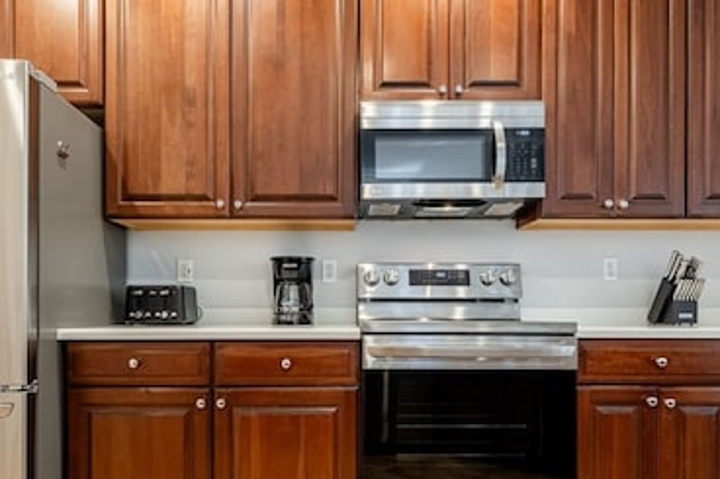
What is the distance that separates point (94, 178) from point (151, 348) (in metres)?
0.78

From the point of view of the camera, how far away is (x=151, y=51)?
2346 millimetres

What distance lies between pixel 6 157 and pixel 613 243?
8.30 ft

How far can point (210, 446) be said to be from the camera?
1880 mm

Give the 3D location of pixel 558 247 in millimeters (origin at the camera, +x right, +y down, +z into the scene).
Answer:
(946, 51, 2673)

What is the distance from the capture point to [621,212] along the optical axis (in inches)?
93.3

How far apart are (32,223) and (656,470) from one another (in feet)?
7.67

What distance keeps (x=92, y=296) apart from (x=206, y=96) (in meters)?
0.95

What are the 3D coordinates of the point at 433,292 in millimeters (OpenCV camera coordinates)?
(332, 253, 2514)

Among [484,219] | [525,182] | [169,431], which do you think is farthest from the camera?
[484,219]

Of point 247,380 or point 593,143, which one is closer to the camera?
point 247,380

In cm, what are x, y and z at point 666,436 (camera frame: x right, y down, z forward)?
(111, 72, 196)

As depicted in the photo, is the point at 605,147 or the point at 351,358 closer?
the point at 351,358

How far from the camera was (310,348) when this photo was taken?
76.6 inches

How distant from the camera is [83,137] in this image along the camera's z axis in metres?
2.14

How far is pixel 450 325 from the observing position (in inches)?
75.9

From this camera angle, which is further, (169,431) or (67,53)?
(67,53)

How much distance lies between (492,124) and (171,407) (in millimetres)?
1647

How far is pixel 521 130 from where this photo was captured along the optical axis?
7.46ft

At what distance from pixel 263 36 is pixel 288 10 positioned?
5.9 inches

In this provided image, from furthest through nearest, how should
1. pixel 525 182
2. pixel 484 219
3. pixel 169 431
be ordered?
pixel 484 219
pixel 525 182
pixel 169 431

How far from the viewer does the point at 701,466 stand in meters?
1.95

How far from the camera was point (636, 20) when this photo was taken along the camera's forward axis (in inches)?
95.6
